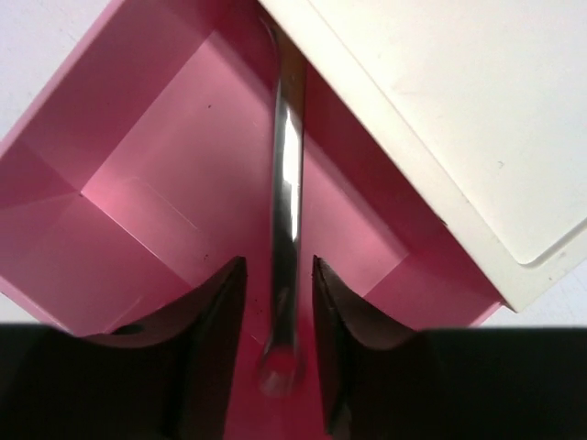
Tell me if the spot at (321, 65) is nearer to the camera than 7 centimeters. no
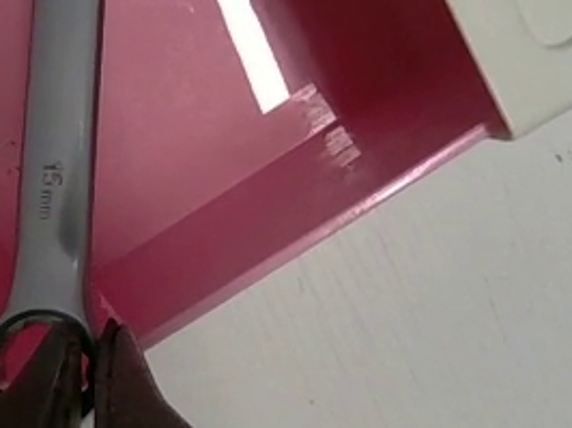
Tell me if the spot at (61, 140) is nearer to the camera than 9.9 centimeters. no
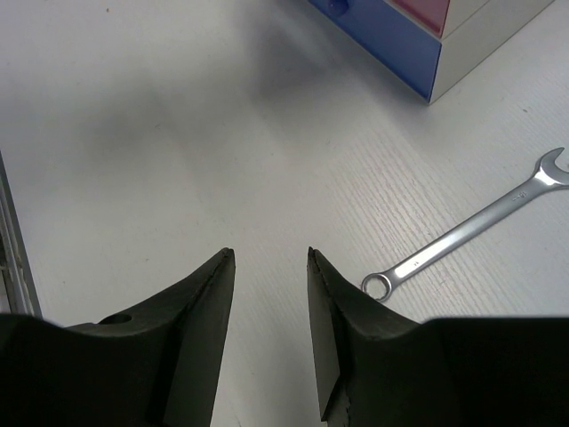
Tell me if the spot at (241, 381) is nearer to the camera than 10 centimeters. no
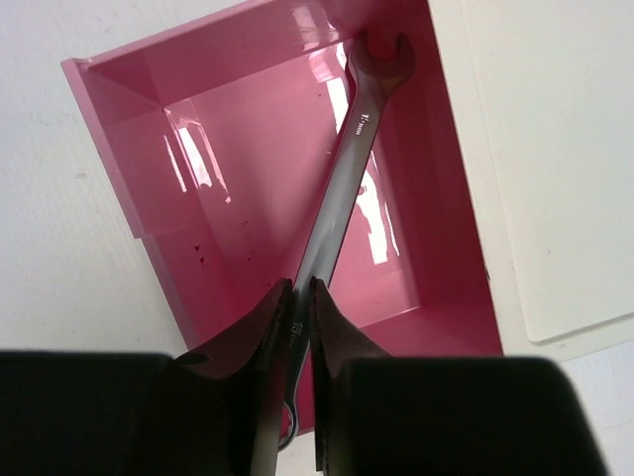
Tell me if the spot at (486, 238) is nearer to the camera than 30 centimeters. yes
